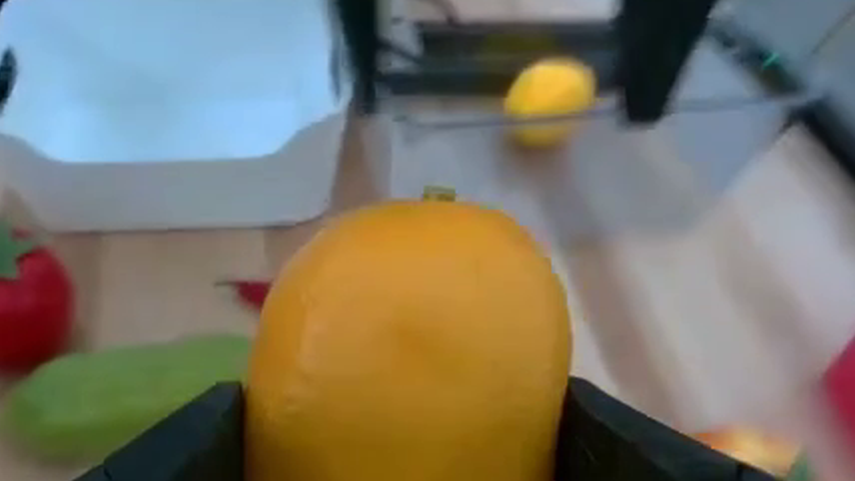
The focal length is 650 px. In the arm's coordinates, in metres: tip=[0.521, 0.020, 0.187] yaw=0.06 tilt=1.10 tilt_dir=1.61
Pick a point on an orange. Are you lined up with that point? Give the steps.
Orange: at (408, 418)
Where the gripper would land if lowered vertically: (399, 412)
Gap right in the image ≈ -0.001 m
Gap up in the image ≈ -0.011 m
Image right, in the arm's axes = (cos(yaw), sin(yaw)) = (cos(0.06), sin(0.06)) = (0.998, 0.060)
Image up, in the arm's axes = (-sin(yaw), cos(yaw)) = (-0.060, 0.998)
Move = gap right × image right + gap up × image up = -0.001 × (0.998, 0.060) + (-0.011) × (-0.060, 0.998) = (0.000, -0.011) m
New position = tip + move = (0.521, 0.020) + (0.000, -0.011) = (0.521, 0.009) m
Distance to move = √(0.000² + (-0.011)²) = 0.011 m
Lined up (within 0.02 m)? 0.011 < 0.02, so yes
